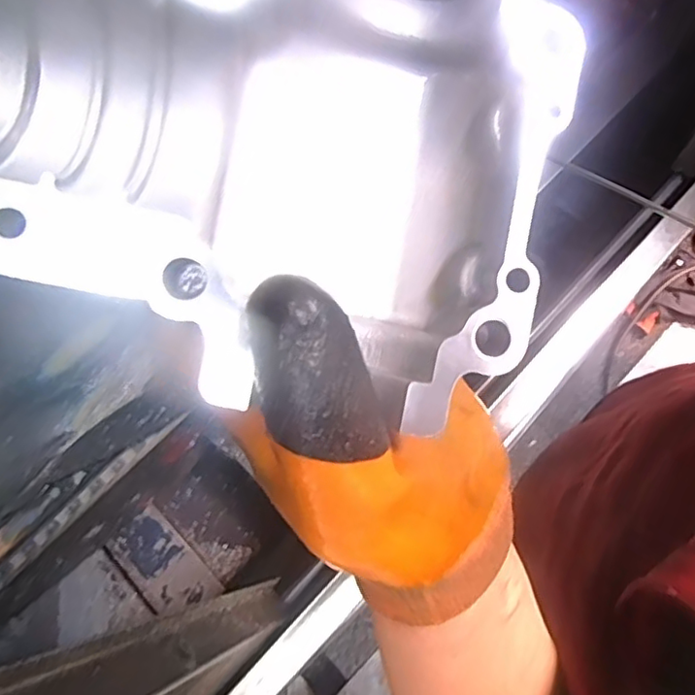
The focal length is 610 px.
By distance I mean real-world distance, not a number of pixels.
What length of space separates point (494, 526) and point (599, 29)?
2.871 ft

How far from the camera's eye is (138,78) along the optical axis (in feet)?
0.534

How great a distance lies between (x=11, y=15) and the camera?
148mm

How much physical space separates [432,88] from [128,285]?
110mm

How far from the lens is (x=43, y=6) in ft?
0.488

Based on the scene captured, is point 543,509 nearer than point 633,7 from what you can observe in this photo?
Yes

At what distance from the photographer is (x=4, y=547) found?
935mm

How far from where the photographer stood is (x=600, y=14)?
819mm

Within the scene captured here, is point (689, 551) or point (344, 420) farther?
point (689, 551)

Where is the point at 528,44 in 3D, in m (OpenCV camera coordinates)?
(0.048, -0.081, 0.154)

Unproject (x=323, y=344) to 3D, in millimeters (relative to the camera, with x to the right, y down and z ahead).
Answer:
(-5, -1, 139)

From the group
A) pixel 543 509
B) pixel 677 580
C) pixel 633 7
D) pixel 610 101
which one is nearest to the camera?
pixel 677 580

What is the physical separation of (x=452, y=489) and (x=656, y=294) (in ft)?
4.912

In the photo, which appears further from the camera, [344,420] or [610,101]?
[610,101]

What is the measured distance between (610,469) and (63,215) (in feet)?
1.375

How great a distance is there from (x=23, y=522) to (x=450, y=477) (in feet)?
3.183

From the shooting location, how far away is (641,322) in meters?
1.466

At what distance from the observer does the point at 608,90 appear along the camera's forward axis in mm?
878

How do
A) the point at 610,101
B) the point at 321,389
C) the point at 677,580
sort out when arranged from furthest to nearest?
the point at 610,101 > the point at 677,580 > the point at 321,389

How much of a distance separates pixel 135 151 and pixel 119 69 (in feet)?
0.070

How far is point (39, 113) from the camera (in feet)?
0.526

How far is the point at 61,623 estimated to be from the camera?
1247 mm

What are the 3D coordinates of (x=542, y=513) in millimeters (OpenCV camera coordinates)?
(183, 155, 558)
